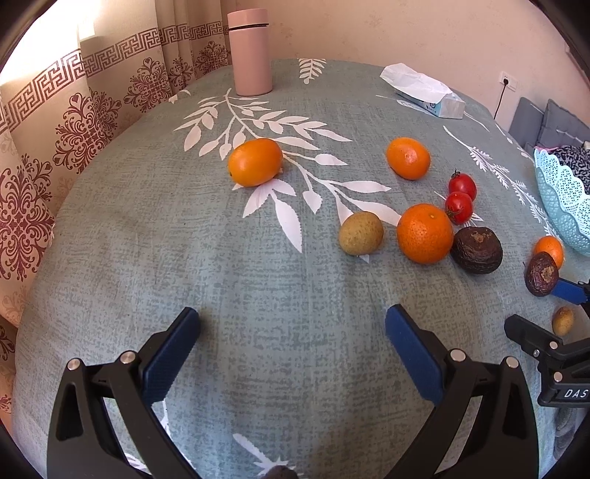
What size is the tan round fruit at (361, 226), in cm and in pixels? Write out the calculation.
True size ≈ 2.6 cm
Endpoints: (361, 211), (361, 255)
Apparent size = 255 - 211 = 44 px
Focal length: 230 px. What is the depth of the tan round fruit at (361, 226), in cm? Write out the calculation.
Depth = focal length × true size / apparent size = 230 × 2.6 / 44 = 13.6 cm
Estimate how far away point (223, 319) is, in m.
0.11
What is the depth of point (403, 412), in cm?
7.9
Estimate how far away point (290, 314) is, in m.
0.11
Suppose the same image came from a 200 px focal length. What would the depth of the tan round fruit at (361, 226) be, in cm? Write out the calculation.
Depth = focal length × true size / apparent size = 200 × 2.6 / 44 = 11.8 cm
